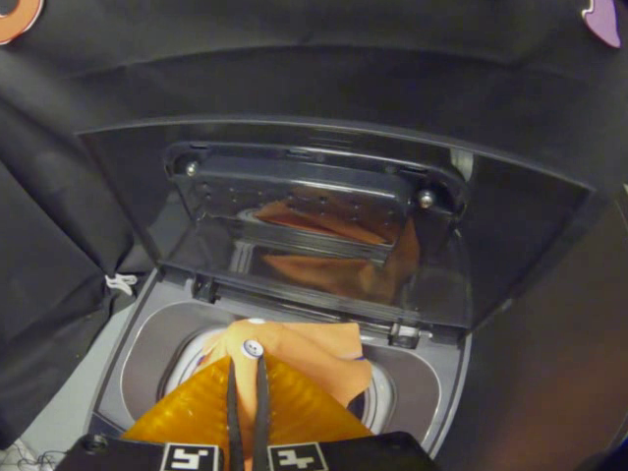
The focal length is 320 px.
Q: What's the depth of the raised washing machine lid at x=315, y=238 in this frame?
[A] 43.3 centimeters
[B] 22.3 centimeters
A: [B] 22.3 centimeters
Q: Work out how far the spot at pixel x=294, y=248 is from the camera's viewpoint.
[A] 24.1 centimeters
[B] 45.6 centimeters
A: [A] 24.1 centimeters
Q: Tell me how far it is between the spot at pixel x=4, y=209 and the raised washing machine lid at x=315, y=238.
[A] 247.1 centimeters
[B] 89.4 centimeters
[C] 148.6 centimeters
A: [B] 89.4 centimeters
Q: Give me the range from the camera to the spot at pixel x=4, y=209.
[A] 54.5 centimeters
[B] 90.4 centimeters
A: [A] 54.5 centimeters
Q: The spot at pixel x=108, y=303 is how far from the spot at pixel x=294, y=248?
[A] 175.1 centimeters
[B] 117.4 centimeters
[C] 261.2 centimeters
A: [B] 117.4 centimeters
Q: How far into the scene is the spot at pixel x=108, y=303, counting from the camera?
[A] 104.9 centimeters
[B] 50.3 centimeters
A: [A] 104.9 centimeters
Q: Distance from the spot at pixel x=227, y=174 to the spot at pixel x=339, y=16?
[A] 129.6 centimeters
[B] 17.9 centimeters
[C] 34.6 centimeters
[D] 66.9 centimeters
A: [C] 34.6 centimeters
